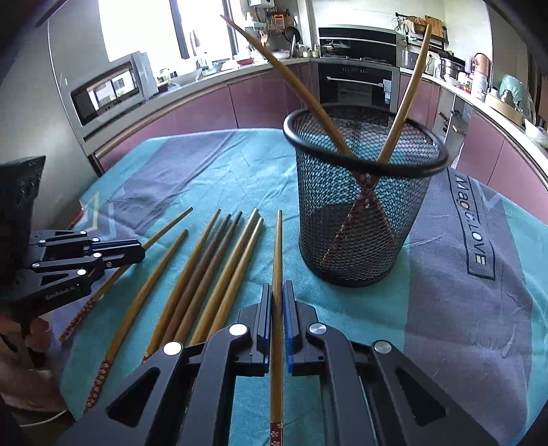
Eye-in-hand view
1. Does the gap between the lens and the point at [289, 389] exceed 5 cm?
yes
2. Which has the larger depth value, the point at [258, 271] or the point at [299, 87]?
the point at [258, 271]
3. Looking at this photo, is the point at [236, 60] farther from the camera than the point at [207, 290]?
yes
